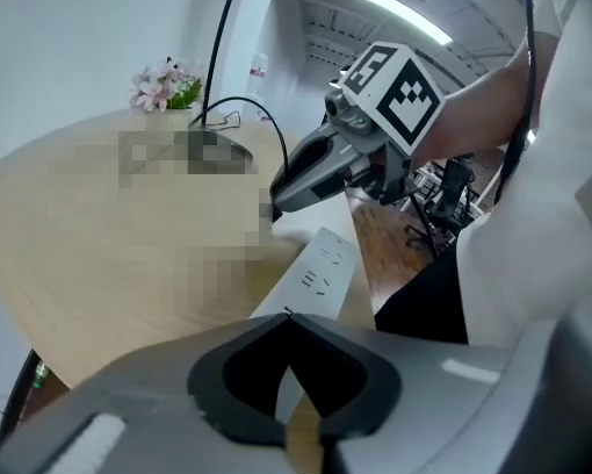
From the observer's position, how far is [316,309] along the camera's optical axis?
13.7 cm

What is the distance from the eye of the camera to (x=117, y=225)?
0.436 feet

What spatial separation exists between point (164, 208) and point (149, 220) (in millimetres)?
25

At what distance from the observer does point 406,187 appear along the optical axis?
192mm

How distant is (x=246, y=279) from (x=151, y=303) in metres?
0.09

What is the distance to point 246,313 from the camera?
14.0 cm

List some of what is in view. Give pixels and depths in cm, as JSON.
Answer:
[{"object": "sockets", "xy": [317, 272], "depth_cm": 16.4}]

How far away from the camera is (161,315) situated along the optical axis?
0.357 ft

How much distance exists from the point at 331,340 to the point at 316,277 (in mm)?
88

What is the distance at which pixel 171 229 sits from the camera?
0.16m

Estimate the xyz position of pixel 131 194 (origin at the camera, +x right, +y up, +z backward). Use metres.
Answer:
(-0.209, 0.051, -0.165)

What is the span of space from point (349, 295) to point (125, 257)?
0.766ft

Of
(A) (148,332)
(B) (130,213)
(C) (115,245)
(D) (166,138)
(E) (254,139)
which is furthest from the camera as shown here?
(E) (254,139)

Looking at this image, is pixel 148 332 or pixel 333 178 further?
pixel 333 178

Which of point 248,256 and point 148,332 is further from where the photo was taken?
point 248,256

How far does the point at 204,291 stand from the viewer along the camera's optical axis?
13.8 cm

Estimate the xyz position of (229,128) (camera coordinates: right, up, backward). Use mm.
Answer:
(-199, 330, -450)

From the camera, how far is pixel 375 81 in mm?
113
